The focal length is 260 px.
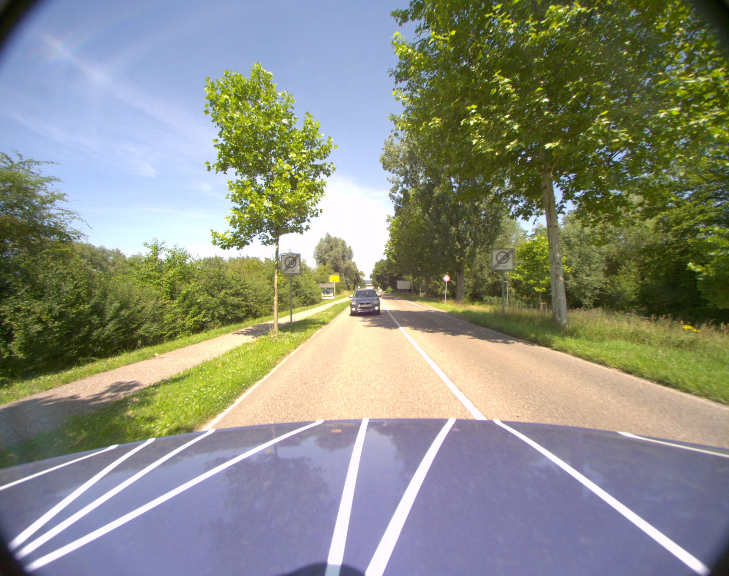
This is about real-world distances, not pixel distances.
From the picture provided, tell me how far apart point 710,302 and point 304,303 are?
26996mm

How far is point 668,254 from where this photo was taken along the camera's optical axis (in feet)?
50.9

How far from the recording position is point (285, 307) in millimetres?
21992

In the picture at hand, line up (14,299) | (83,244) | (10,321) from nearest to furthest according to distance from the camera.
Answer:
(10,321)
(14,299)
(83,244)

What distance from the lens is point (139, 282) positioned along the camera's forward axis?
11491mm

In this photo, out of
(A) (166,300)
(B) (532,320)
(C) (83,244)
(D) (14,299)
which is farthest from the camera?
(A) (166,300)

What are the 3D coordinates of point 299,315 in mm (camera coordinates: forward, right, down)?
(17958, -4676, 1769)

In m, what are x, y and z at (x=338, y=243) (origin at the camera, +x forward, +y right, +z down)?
(79.46, -8.63, -14.59)

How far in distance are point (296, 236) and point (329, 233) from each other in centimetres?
7276

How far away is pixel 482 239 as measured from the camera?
91.1 feet

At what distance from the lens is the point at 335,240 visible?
262 ft

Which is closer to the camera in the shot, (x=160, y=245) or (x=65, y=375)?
(x=65, y=375)

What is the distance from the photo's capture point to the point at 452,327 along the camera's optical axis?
1063cm

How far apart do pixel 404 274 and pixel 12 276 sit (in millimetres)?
71553

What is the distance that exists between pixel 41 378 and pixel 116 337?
1.71 m

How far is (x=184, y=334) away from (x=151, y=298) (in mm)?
1987

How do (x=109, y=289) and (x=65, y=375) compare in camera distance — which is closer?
(x=65, y=375)

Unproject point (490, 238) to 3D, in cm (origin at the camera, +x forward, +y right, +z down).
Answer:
(3027, 1469, -623)

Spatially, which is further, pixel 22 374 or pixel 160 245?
pixel 160 245

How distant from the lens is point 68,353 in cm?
680

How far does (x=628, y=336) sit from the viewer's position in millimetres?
6501

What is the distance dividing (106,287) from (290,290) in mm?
13854

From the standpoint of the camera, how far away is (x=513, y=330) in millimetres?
8628
